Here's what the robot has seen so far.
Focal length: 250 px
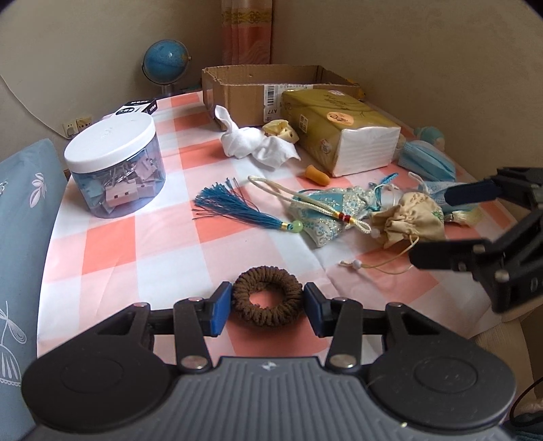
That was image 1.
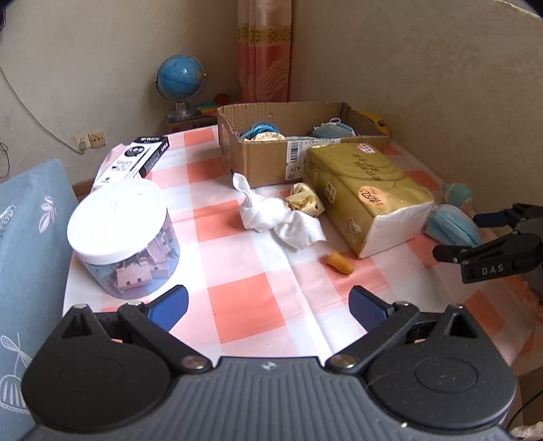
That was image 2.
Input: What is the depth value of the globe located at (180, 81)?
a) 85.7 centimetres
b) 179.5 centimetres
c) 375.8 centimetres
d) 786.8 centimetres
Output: a) 85.7 centimetres
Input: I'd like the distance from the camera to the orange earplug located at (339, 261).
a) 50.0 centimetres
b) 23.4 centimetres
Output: b) 23.4 centimetres
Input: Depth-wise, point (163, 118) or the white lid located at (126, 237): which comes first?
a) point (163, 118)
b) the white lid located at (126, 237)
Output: b) the white lid located at (126, 237)
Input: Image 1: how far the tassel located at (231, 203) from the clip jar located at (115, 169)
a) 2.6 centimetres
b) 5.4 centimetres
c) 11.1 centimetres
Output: c) 11.1 centimetres
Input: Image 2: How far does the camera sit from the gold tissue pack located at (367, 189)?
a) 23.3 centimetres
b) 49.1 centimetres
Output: a) 23.3 centimetres
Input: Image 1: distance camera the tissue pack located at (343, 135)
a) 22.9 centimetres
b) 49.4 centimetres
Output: a) 22.9 centimetres
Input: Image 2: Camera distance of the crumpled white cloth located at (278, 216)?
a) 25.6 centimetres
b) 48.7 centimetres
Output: a) 25.6 centimetres
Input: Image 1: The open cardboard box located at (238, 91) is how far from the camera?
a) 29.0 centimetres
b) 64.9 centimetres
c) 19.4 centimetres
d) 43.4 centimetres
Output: a) 29.0 centimetres
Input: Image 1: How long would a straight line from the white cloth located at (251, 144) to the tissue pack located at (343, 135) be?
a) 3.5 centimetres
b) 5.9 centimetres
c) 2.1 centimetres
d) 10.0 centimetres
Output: d) 10.0 centimetres
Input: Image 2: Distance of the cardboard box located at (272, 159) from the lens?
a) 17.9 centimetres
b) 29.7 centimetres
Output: b) 29.7 centimetres
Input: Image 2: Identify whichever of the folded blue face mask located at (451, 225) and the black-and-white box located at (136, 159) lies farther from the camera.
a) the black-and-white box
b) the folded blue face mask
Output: a) the black-and-white box
